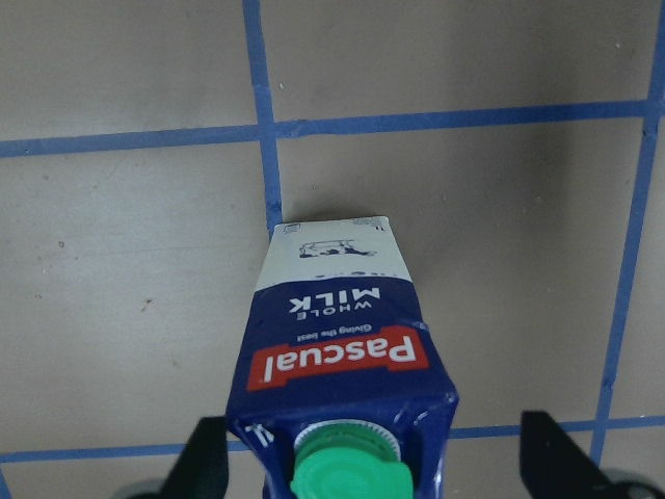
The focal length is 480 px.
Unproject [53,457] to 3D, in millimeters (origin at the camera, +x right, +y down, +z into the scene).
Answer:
(-229, 170, 382)

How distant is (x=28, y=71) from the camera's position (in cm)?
28.2

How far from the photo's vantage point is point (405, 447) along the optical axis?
0.14 meters

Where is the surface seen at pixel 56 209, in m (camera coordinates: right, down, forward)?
(-0.183, -0.024, 0.311)

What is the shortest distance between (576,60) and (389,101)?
11.3 centimetres

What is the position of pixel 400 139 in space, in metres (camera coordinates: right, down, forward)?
(0.039, -0.066, 0.299)

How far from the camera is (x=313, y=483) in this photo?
140 mm

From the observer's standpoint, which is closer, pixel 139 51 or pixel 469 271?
pixel 139 51

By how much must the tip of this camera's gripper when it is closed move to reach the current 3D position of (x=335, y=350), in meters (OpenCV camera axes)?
(-0.012, -0.025, 0.000)

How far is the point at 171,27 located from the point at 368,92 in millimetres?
119

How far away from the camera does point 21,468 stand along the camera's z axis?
0.39 meters

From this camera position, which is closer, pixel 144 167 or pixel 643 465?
pixel 144 167

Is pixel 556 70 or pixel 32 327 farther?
pixel 32 327

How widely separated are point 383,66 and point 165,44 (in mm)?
128

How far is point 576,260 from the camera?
33.0 centimetres

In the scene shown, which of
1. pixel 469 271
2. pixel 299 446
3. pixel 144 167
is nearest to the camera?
pixel 299 446

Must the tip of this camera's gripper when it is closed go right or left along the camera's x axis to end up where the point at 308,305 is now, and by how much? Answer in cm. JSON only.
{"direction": "left", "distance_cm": 2.3}

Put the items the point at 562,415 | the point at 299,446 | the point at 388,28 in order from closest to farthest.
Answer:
the point at 299,446
the point at 388,28
the point at 562,415

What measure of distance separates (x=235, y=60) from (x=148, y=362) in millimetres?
221

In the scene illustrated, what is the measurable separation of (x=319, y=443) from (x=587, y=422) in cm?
32.4

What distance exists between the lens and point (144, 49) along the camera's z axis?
10.97 inches

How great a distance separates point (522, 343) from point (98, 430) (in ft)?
1.09

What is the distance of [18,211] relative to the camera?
31.2cm

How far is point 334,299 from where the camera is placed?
189 millimetres

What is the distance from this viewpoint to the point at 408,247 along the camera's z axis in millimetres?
324

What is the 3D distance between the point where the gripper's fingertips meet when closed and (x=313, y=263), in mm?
89

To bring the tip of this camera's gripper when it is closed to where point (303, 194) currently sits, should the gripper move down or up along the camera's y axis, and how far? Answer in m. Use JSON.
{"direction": "up", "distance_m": 0.093}
